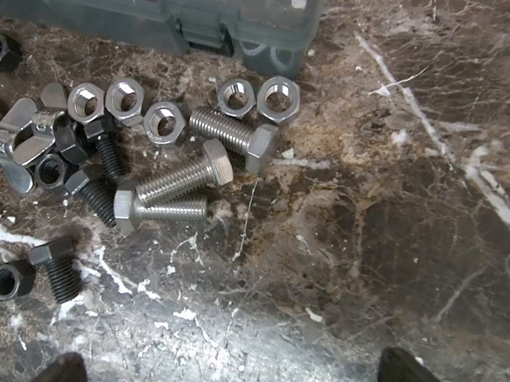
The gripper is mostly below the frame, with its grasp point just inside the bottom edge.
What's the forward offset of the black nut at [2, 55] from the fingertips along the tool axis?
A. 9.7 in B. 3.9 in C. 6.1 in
C
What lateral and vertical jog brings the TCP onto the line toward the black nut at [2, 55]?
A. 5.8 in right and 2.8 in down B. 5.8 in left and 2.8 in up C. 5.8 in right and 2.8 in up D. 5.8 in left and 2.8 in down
B
